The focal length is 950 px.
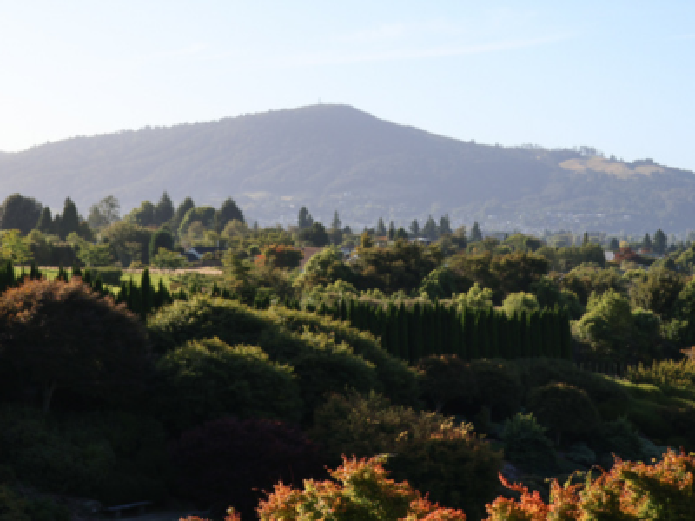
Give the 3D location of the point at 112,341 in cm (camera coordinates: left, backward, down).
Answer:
(545, -2199, 187)

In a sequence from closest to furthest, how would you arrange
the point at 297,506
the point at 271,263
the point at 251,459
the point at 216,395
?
the point at 297,506
the point at 251,459
the point at 216,395
the point at 271,263

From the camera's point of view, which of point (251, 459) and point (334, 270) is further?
point (334, 270)

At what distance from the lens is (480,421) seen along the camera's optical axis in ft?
106

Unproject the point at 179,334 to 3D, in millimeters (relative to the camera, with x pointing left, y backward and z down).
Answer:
(4706, -26692, 2072)

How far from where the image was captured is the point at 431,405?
1318 inches

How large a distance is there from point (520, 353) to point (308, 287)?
688 inches

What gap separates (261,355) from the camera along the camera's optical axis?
23.5 metres

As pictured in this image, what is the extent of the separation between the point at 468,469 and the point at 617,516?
8513mm

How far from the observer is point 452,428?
20.9 m

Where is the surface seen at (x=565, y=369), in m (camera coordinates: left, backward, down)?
(-8.70, -38.31, 4.34)

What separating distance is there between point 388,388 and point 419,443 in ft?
25.6

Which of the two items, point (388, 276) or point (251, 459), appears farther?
point (388, 276)

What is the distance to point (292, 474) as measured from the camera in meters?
18.5

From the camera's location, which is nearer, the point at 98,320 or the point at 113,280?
the point at 98,320

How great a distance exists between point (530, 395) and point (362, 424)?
13.1 meters

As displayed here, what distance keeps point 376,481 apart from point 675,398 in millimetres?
33566

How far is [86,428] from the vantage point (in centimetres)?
2177

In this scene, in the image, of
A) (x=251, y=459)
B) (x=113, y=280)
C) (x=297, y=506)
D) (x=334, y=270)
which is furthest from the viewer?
(x=334, y=270)

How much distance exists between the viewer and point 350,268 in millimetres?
67205

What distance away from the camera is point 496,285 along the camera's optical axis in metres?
70.2

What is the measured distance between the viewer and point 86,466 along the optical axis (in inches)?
767

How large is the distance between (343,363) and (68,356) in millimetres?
7409
